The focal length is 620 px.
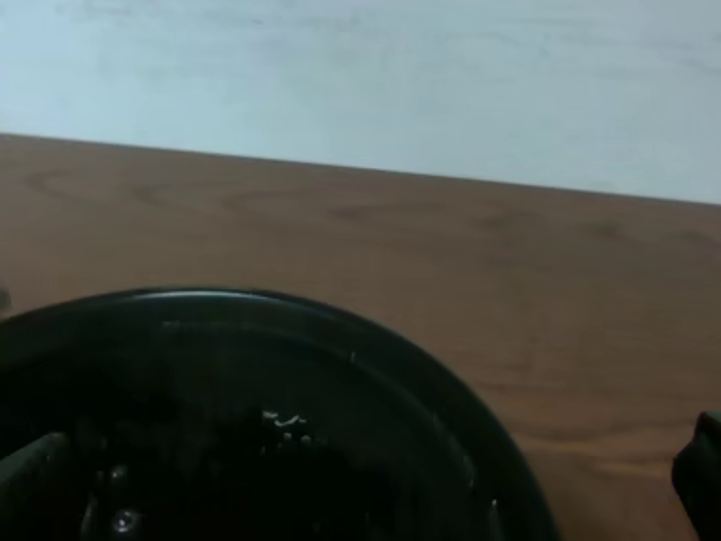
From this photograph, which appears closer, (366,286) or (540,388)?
(540,388)

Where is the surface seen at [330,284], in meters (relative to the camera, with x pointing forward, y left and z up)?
(0.447, 0.022, -0.010)

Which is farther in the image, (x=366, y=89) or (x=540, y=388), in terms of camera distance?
(x=366, y=89)

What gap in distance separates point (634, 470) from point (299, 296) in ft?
0.766

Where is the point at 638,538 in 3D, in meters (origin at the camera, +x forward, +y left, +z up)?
(0.278, -0.125, -0.120)

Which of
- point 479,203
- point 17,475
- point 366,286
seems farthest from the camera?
point 479,203

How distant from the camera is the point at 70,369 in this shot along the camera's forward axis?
13.77 inches

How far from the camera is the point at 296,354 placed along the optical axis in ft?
1.189

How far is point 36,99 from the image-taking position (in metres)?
0.662

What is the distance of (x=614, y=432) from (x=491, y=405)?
0.066 metres

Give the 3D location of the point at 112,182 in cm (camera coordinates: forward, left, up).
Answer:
(58.9, 23.8, 8.5)

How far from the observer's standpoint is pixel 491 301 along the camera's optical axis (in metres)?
0.433

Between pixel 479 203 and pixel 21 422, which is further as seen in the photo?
pixel 479 203

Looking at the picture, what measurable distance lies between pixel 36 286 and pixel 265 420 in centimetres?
22.0

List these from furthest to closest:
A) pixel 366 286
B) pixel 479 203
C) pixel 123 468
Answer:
1. pixel 479 203
2. pixel 366 286
3. pixel 123 468

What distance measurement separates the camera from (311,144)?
62.8 cm

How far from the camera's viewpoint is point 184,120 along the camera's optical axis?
25.21 inches

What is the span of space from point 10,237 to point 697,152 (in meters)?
0.610

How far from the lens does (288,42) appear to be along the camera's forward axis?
57.8cm

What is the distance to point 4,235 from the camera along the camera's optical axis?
1.633ft

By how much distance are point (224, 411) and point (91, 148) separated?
0.443 meters

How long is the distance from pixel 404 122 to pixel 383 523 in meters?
0.414

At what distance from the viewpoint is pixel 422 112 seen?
23.27 inches
